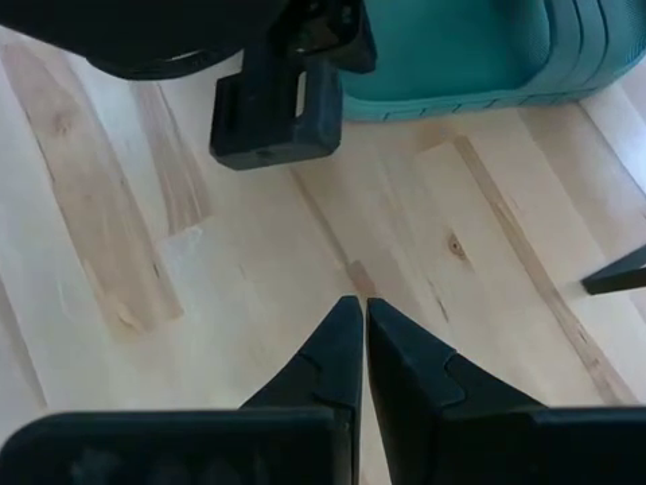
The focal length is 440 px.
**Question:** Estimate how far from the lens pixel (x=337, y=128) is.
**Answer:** The depth is 6.3 in.

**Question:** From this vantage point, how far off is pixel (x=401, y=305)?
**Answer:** Looks like 10.9 in.

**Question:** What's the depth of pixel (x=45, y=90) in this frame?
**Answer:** Its depth is about 11.6 in.

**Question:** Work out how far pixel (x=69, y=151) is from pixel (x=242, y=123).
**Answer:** My estimate is 7.3 in.

